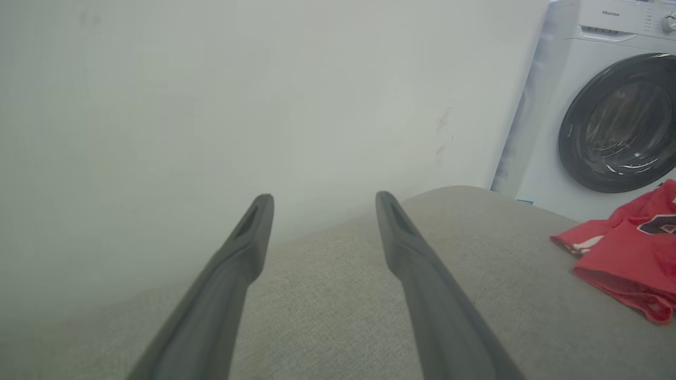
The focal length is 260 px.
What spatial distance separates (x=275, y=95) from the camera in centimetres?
41.1

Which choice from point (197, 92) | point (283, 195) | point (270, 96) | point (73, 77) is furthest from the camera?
point (283, 195)

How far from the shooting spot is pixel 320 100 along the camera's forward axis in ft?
1.526

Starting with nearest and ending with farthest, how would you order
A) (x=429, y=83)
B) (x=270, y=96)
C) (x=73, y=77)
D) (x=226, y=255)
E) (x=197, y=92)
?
(x=226, y=255), (x=73, y=77), (x=197, y=92), (x=270, y=96), (x=429, y=83)

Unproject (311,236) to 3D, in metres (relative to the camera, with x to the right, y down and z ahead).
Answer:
(-0.035, 0.077, 0.366)

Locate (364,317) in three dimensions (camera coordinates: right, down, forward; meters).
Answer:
(0.024, 0.119, 0.226)

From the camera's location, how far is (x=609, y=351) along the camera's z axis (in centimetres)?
20.4

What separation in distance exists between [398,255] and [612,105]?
1.278 m

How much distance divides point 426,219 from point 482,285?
0.148 m

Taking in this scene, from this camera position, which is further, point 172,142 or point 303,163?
point 303,163

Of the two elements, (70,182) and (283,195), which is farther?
(283,195)

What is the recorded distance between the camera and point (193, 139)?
1.178ft

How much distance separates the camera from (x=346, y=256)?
0.314 m

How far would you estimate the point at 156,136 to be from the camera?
1.086 ft

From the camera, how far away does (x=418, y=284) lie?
70mm

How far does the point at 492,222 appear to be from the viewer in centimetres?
40.3

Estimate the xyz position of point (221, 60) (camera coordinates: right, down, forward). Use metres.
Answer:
(-0.157, -0.165, 0.349)

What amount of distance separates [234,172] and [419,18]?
0.491m

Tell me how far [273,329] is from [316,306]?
0.042m

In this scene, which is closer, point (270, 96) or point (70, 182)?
point (70, 182)

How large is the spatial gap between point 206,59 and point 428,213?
15.63 inches

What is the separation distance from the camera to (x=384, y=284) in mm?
266

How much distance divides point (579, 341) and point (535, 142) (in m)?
0.888
